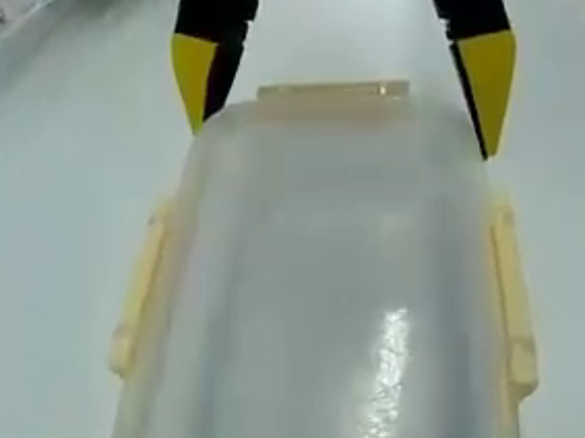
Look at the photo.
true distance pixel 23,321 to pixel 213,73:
0.179 metres
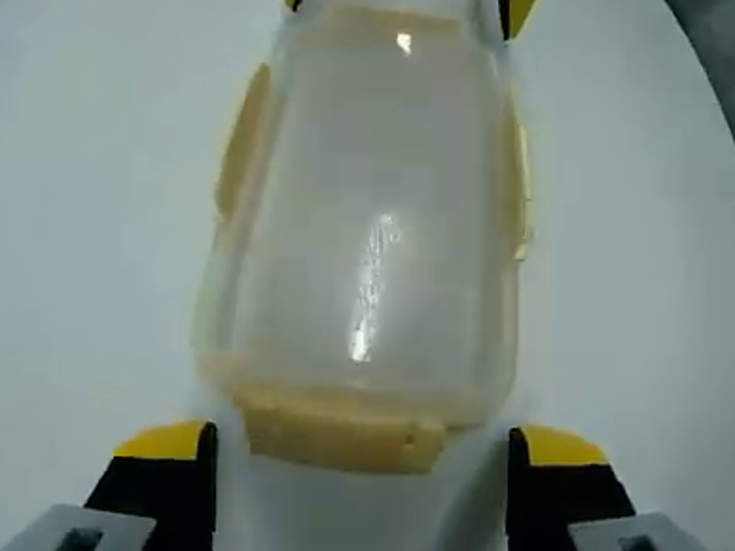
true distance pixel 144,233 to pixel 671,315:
0.231 metres
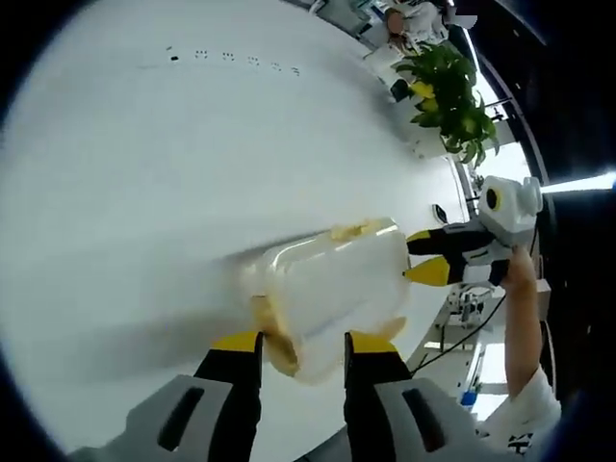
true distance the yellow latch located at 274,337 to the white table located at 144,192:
0.156 metres
